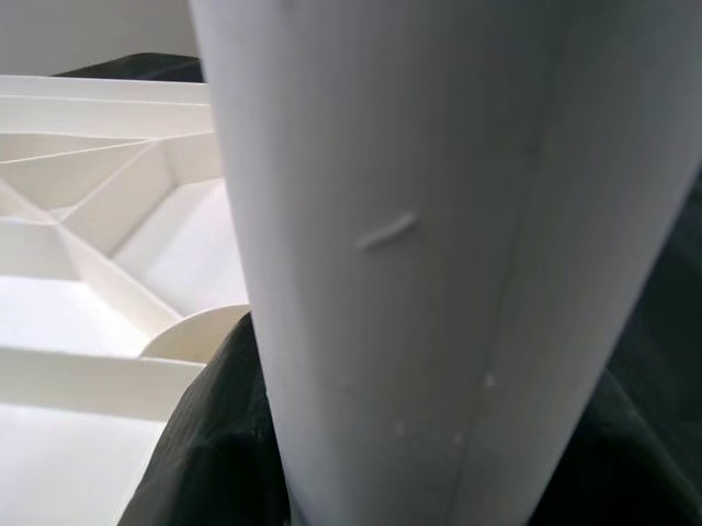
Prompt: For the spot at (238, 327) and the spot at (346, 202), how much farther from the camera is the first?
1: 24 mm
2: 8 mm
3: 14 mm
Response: 1: 24 mm

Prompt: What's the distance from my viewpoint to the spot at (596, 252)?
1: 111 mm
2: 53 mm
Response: 2: 53 mm

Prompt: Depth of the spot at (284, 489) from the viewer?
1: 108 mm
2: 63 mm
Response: 2: 63 mm

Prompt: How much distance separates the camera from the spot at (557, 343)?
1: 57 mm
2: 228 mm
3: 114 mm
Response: 1: 57 mm

